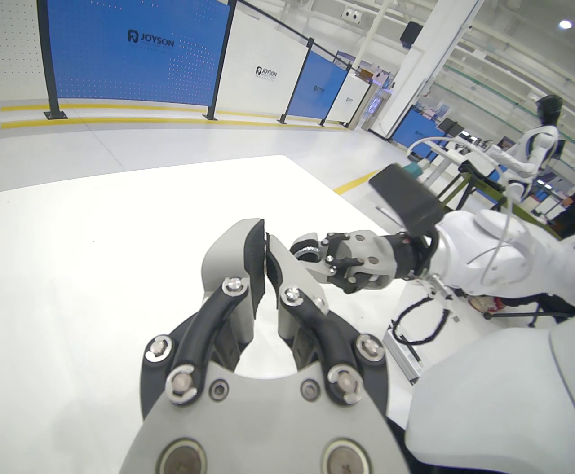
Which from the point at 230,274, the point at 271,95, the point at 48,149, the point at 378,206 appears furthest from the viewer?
the point at 271,95

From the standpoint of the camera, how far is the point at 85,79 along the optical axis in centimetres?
143.0

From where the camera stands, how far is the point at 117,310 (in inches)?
10.65

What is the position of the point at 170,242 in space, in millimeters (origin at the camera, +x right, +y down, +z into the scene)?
(-176, 4, 372)

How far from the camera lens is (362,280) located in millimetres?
246

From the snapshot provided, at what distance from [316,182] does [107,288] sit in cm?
67.0

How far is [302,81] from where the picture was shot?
3241 mm

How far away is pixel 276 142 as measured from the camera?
267.9 centimetres

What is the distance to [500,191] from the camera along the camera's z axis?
1335 mm

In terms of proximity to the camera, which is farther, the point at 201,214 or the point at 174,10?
the point at 174,10

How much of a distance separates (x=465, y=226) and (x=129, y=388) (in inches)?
17.10

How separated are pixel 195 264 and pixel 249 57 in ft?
9.452

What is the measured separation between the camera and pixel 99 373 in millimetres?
220

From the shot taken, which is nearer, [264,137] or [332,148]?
[264,137]

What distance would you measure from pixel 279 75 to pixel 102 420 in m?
3.576

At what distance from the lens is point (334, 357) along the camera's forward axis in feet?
0.219

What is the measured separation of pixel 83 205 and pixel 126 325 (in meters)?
0.237

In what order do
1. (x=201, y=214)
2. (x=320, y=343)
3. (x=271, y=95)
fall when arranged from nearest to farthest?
(x=320, y=343)
(x=201, y=214)
(x=271, y=95)

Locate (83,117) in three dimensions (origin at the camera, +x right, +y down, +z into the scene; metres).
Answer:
(-1.436, -0.932, 1.526)

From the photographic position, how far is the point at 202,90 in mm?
2192

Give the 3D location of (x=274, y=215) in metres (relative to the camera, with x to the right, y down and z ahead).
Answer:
(0.006, -0.060, 0.539)

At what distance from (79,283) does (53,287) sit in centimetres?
2.9

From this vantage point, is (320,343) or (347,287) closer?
(320,343)
